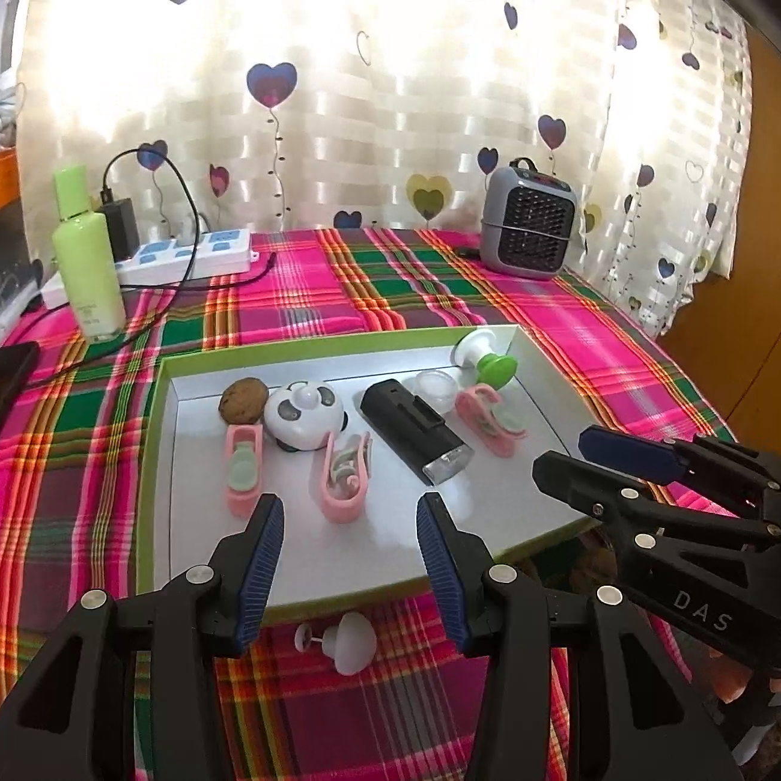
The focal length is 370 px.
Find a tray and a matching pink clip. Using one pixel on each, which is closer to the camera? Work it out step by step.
Tray: pixel (331, 568), depth ≈ 15.6 cm
Matching pink clip: pixel (481, 408), depth ≈ 20.4 cm
Compare the depths: 15.6 < 20.4
Closer: tray
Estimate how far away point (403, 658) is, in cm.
12.7
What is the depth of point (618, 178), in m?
0.446
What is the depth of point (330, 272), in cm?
36.0
